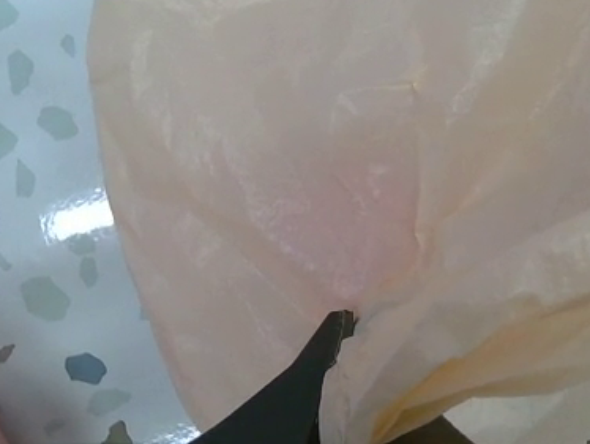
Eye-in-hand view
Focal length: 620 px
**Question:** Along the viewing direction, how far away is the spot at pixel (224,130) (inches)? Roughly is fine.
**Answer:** around 9 in

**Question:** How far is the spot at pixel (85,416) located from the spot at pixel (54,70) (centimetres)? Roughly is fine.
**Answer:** around 14 cm

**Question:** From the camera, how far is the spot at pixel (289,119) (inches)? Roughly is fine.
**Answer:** around 9 in

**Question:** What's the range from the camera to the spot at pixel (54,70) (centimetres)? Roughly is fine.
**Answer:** around 26 cm

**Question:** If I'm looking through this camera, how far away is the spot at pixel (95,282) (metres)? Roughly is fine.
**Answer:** around 0.25 m

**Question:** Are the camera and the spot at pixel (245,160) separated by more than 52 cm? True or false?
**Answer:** false

